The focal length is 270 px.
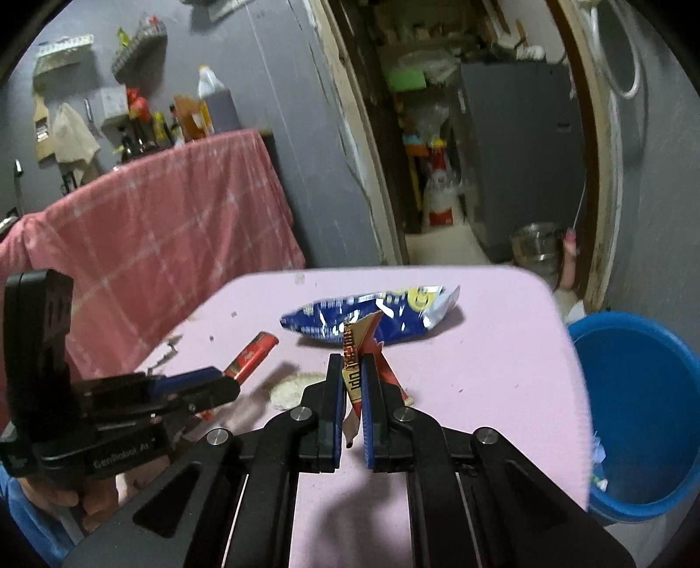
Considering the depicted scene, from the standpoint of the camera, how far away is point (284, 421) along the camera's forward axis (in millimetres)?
71

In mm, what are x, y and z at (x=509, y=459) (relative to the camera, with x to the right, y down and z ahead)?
(42, 43, 50)

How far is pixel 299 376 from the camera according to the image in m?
0.21

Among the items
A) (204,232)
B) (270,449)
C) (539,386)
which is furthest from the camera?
(204,232)

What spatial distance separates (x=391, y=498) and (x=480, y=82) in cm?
110.4

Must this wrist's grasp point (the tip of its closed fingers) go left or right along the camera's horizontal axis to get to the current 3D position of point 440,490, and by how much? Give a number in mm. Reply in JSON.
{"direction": "right", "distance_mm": 19}

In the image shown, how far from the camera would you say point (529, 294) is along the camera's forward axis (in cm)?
20.6

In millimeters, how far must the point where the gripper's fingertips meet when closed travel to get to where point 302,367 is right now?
98

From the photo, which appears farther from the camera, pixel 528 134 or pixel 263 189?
pixel 528 134

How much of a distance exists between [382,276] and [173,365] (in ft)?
0.87

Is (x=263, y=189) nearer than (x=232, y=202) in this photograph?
No

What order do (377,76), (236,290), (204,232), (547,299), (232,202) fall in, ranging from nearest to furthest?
(547,299) < (236,290) < (204,232) < (232,202) < (377,76)

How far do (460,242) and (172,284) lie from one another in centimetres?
131.9

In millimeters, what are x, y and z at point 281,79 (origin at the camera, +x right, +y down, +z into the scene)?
(-175, -565, 533)

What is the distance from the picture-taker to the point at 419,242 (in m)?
1.45

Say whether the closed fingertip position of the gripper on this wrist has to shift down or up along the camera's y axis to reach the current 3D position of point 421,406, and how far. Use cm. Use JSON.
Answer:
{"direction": "down", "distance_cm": 3.6}

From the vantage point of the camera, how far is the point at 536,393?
13.1 centimetres

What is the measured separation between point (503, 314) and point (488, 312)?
0.047 ft

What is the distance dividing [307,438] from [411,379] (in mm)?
124

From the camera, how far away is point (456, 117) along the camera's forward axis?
39.09 inches

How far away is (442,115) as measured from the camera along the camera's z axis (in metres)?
1.39

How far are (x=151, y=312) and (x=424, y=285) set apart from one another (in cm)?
39.2

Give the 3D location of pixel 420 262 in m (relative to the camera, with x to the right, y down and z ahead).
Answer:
(0.356, -0.144, 1.279)

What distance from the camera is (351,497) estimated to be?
11.5cm

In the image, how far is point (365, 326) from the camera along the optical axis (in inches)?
4.66

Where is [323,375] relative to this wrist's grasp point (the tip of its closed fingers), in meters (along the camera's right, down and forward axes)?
(-0.019, 0.029, 0.074)

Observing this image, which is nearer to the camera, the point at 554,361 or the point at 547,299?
the point at 554,361
